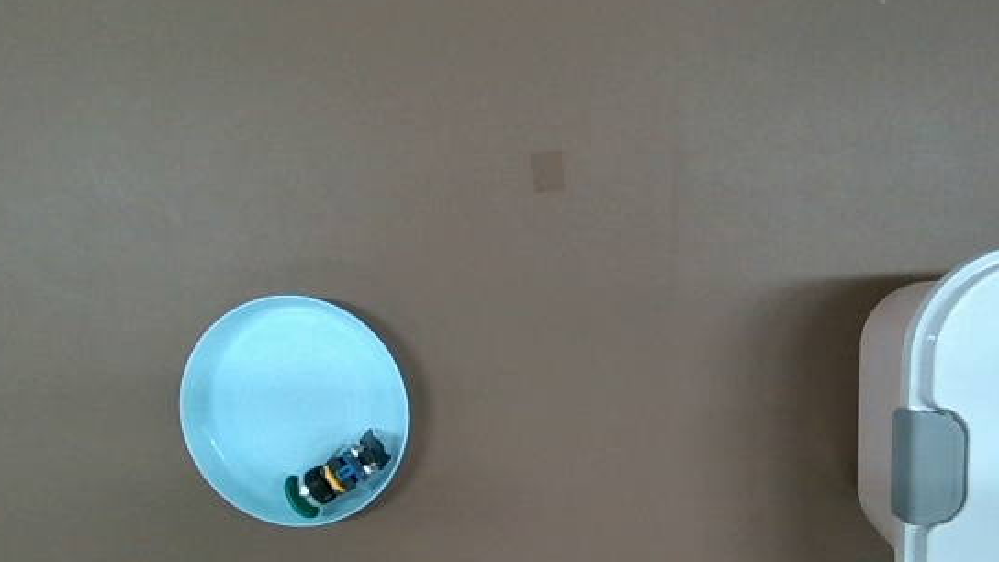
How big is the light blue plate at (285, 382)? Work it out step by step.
True span: about 18.1 cm
Edges: (294, 296), (294, 524)
Span in the image = 524 - 296 = 228 px
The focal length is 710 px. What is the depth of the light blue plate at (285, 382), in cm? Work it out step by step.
Distance from the camera = focal length * true span / span in the image = 710 * 18.1 / 228 = 56.4 cm
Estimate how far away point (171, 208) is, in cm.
56.0
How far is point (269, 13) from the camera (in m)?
0.534
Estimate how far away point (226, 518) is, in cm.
59.1
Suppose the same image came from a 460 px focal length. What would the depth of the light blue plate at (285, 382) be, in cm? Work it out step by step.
Distance from the camera = focal length * true span / span in the image = 460 * 18.1 / 228 = 36.5 cm
